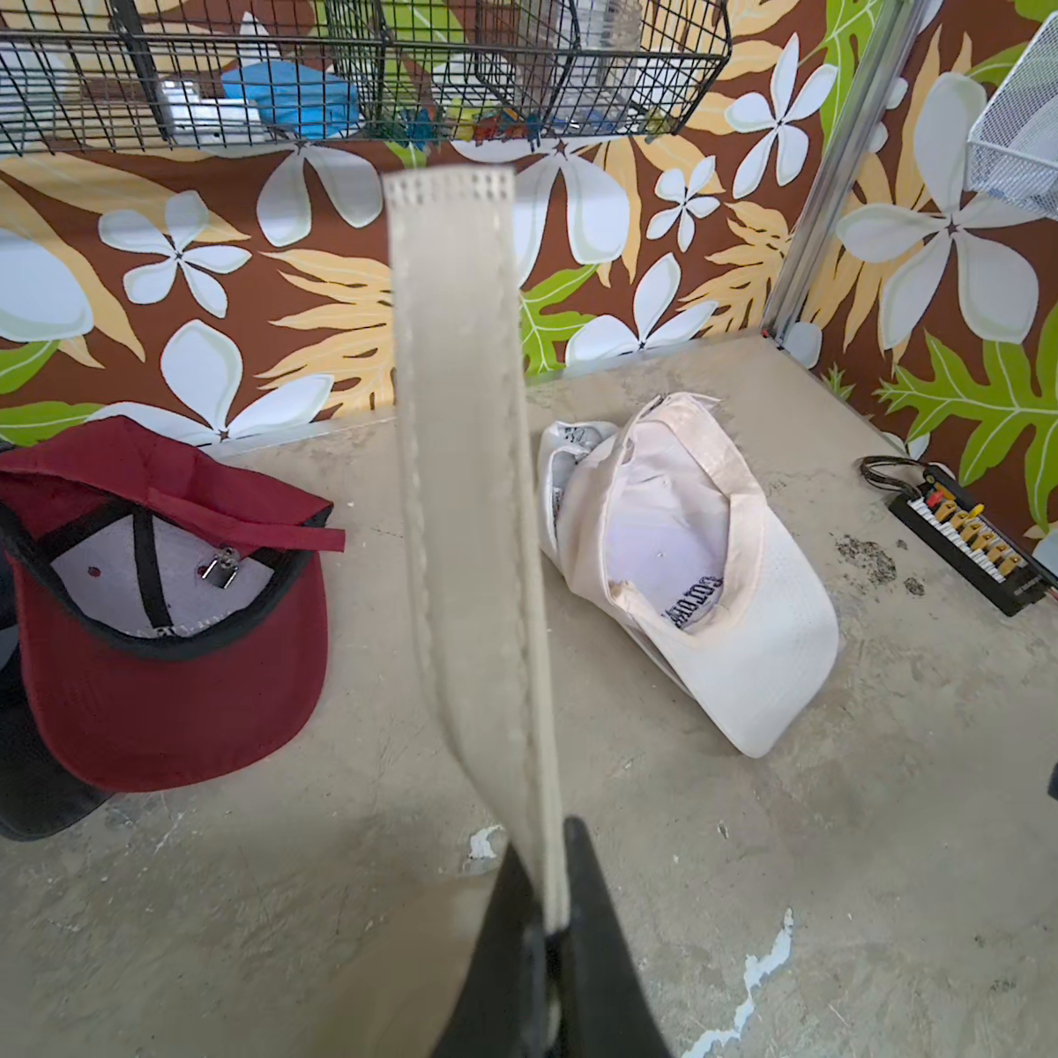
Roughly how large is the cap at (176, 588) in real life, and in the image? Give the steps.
Real size ≈ 23.6 cm
Edge pixels: (123, 417), (234, 770)
Apparent size = √((234 − 123)² + (770 − 417)²) = 370 px
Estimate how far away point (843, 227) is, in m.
0.753
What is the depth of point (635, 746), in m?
0.418
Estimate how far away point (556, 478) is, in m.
0.505
